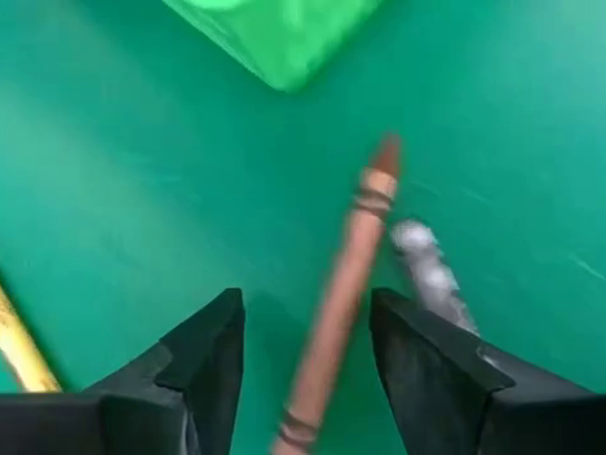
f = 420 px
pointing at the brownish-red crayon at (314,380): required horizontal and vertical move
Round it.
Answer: Right 0 cm; down 2 cm.
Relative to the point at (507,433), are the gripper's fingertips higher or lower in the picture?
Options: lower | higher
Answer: higher
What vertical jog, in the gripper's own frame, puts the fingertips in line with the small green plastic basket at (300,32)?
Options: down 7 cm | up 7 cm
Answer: up 7 cm
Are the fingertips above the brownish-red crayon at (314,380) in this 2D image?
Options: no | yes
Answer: yes
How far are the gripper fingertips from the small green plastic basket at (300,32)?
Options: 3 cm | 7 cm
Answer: 7 cm
